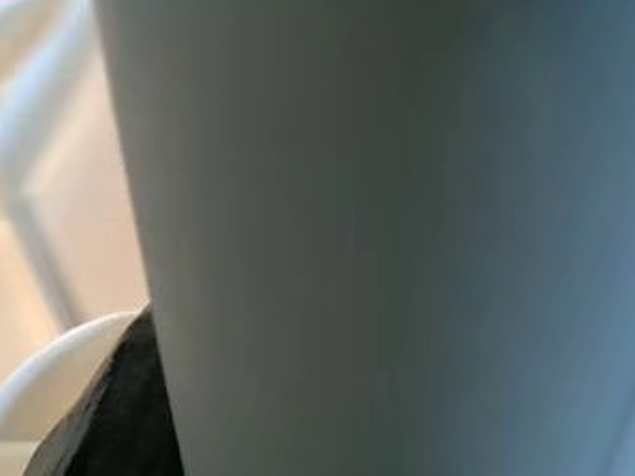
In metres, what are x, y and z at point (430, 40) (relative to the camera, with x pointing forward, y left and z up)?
(0.045, -0.007, 0.012)

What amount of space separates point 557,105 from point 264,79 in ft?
0.06

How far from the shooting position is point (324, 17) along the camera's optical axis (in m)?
0.04

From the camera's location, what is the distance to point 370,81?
0.05 m

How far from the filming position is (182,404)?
5.9 cm

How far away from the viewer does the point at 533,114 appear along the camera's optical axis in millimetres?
47

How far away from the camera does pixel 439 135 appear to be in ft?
0.16

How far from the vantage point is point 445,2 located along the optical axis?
44mm

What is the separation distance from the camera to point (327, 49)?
46 mm

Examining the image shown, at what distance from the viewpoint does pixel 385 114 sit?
47mm

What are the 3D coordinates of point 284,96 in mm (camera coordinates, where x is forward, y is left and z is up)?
(49, 2, 9)

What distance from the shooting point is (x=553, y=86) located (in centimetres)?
4.6

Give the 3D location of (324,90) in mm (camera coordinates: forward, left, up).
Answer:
(47, 0, 9)
